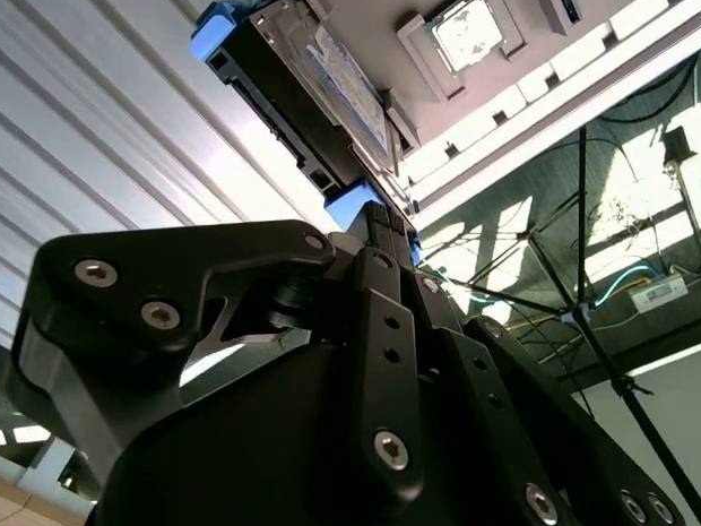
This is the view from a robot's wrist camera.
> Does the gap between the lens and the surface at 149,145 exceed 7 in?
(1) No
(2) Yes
(2)
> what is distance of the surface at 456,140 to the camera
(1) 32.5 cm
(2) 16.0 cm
(1)
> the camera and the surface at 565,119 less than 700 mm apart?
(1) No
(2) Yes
(2)
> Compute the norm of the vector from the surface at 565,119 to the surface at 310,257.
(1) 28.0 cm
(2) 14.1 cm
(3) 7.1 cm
(1)
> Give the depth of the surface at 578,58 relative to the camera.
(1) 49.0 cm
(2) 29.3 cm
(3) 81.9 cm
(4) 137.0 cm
(2)
